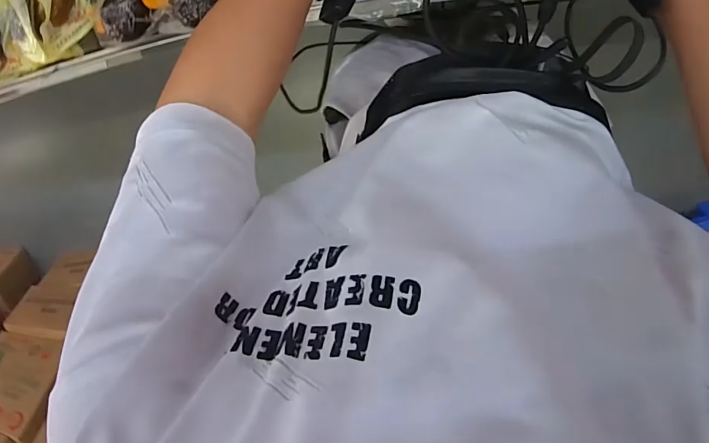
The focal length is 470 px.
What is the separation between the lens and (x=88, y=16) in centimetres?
59.1

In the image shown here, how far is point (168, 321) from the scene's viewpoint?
195mm

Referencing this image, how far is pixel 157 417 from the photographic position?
163 mm

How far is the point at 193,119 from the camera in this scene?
0.908 feet

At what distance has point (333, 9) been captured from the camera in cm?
39.0

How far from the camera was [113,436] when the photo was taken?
0.156 m

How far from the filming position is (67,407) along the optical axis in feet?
0.555

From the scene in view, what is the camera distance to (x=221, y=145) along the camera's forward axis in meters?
0.276

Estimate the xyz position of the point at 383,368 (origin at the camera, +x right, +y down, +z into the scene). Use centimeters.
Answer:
(1.2, 5.8, 17.8)

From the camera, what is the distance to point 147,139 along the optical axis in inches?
10.87
